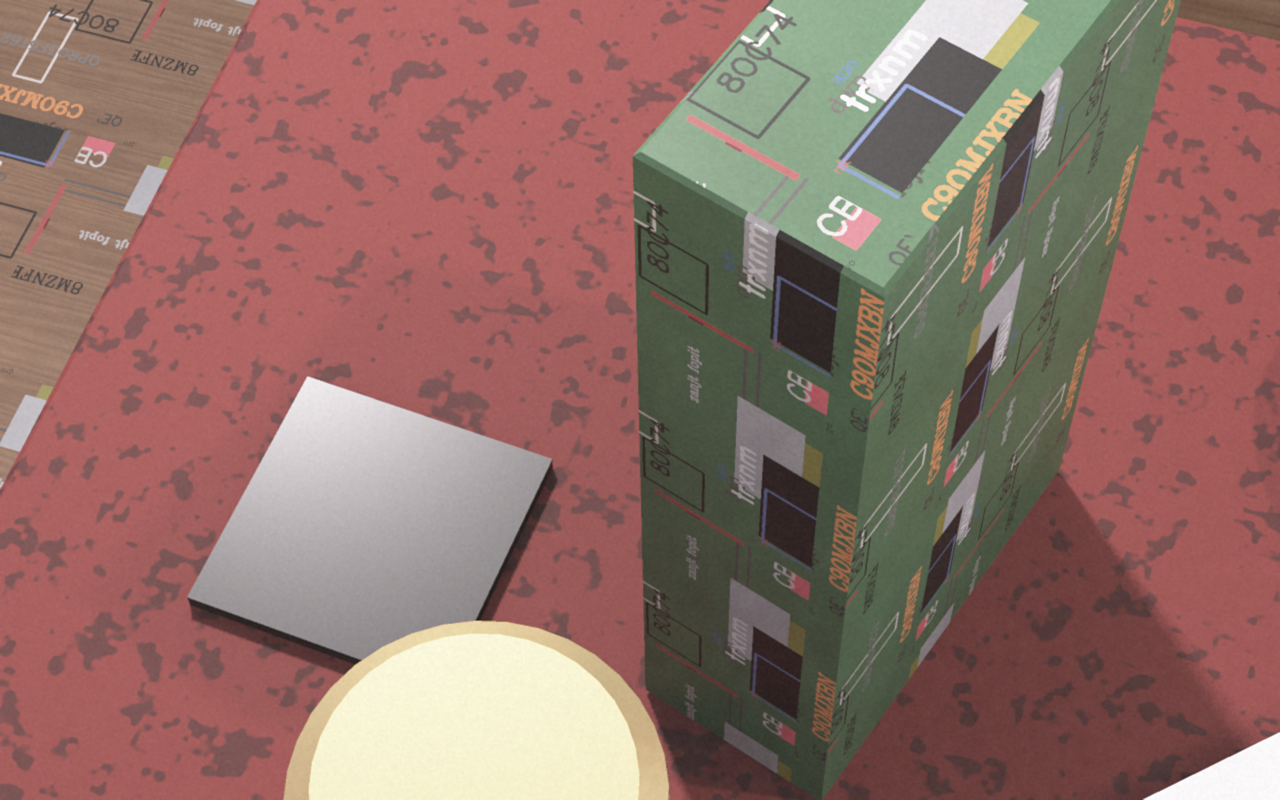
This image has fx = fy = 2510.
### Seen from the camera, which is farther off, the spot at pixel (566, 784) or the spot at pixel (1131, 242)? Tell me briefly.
The spot at pixel (1131, 242).

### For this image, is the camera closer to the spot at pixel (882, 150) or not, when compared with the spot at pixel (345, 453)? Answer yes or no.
Yes

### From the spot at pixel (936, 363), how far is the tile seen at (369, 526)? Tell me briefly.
My estimate is 17 centimetres.

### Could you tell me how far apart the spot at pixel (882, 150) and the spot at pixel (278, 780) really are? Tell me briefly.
They're about 20 centimetres apart.

